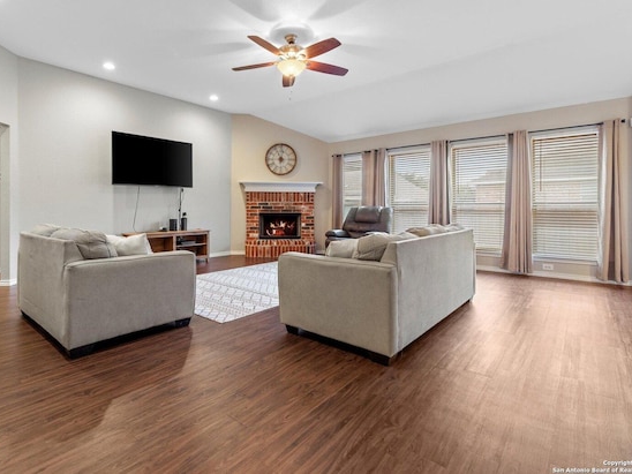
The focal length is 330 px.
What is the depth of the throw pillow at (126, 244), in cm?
265.2
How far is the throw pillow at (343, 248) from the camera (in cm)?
247.3
